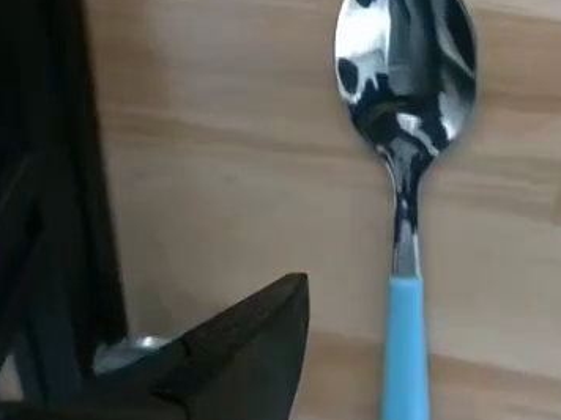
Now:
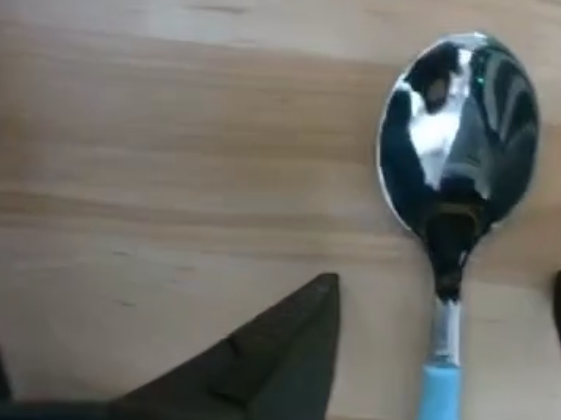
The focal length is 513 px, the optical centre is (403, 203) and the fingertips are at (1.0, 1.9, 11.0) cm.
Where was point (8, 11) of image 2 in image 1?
out of view
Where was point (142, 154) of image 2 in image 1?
[256, 86]
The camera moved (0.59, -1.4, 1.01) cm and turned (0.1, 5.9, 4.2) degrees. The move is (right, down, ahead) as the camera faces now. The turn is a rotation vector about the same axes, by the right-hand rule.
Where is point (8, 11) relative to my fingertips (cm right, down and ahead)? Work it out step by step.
In image 1: out of view, so can't triangulate
Depth ≈ 9.3 cm
Right of the camera = (x − centre x) × depth / focal length = (8 − 403) × 9.3 / 513 = -7.2 cm
Down from the camera = (y − centre y) × depth / focal length = (11 − 203) × 9.3 / 513 = -3.5 cm
From the fingertips = (right, down, depth) − fingertips = (-7.2, -3.5, 9.3) − (1.0, 1.9, 11.0) = (-8.2, -5.4, -1.7) cm
Between the fingers? no
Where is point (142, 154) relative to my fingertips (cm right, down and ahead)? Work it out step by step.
In image 1: (256, 86)
Lens distortion: small
Corrected for the turn = (256, 86) rotated by (-0.1, -5.9, -4.2) degrees = (188, 96)
Parallax in y = 96 − 154 = -58 px
Pixels from centre = 96 − 203 = -107 px
Depth = (focal length × move down − pixels from centre × move ahead) / parallax = (513 × (-1.4) − (-107) × 1.01) / (-58) = (-718.2 − (-108.07)) / (-58) = -610.13 / (-58) = 10.5 cm
Right of the camera = (x − centre x) × depth / focal length = (142 − 403) × 10.5 / 513 = -5.3 cm
Down from the camera = (y − centre y) × depth / focal length = (154 − 203) × 10.5 / 513 = -1.0 cm
From the fingertips = (right, down, depth) − fingertips = (-5.3, -1.0, 10.5) − (1.0, 1.9, 11.0) = (-6.3, -2.9, -0.5) cm
Between the fingers? no
